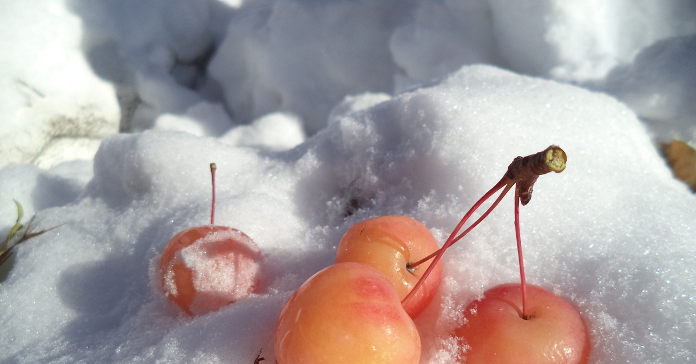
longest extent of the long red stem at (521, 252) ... 1 inch.
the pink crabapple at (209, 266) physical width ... 1 inch.
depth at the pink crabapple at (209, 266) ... 4 inches.
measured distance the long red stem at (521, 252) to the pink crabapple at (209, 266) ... 3 inches.
